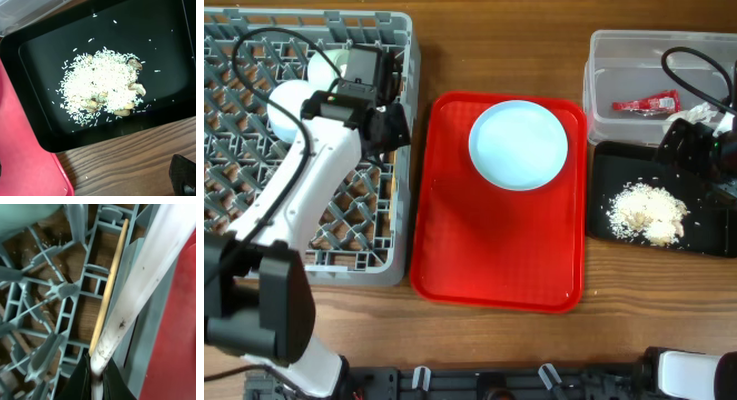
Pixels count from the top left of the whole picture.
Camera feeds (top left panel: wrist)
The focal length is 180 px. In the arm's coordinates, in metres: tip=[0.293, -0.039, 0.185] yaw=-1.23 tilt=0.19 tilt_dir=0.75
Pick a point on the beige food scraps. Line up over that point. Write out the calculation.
Beige food scraps: pixel (102, 86)
Spot straight below the gripper: (95, 90)
Error right in the picture ≈ 0.012 m
Error up in the picture ≈ 0.006 m
Picture right, in the arm's axes = (cos(yaw), sin(yaw)) = (cos(-1.23), sin(-1.23)) = (0.334, -0.942)
Picture up, in the arm's axes = (-sin(yaw), cos(yaw)) = (0.942, 0.334)
Move = error right · picture right + error up · picture up = 0.012 · (0.334, -0.942) + 0.006 · (0.942, 0.334) = (0.010, -0.009) m
New position = tip + move = (0.293, -0.039) + (0.010, -0.009) = (0.303, -0.048) m
Distance to move = √(0.010² + (-0.009)²) = 0.013 m
Lined up to begin with (within 0.02 m)? 0.013 < 0.02, so yes
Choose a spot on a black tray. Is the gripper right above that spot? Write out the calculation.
Black tray: pixel (184, 65)
Spot straight below the gripper: (95, 90)
Error right in the picture ≈ 0.131 m
Error up in the picture ≈ 0.041 m
Picture right, in the arm's axes = (cos(yaw), sin(yaw)) = (cos(-1.23), sin(-1.23)) = (0.334, -0.942)
Picture up, in the arm's axes = (-sin(yaw), cos(yaw)) = (0.942, 0.334)
Move = error right · picture right + error up · picture up = 0.131 · (0.334, -0.942) + 0.041 · (0.942, 0.334) = (0.082, -0.110) m
New position = tip + move = (0.293, -0.039) + (0.082, -0.110) = (0.375, -0.149) m
Distance to move = √(0.082² + (-0.110)²) = 0.137 m
Lined up (within 0.02 m)? 0.137 ≥ 0.02, so no
